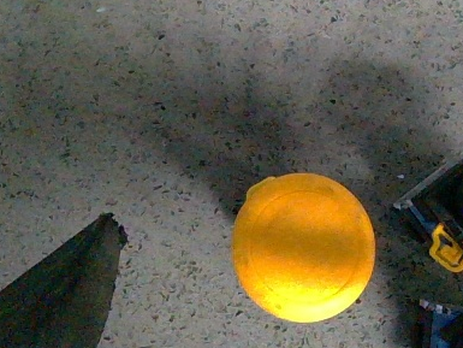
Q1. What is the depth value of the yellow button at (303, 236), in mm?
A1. 126 mm

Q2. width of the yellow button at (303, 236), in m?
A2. 0.038 m

